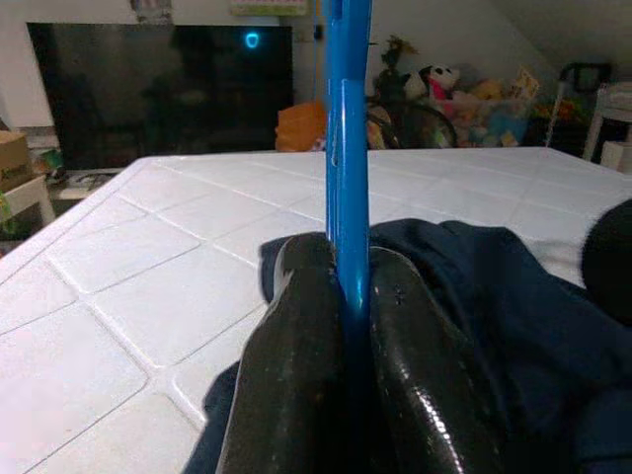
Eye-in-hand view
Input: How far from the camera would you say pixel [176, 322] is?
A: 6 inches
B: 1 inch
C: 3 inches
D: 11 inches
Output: D: 11 inches
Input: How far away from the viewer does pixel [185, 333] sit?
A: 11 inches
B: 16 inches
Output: A: 11 inches
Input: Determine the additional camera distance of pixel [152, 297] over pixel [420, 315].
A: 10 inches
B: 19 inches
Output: A: 10 inches
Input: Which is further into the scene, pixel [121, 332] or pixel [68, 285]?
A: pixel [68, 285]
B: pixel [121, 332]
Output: A: pixel [68, 285]
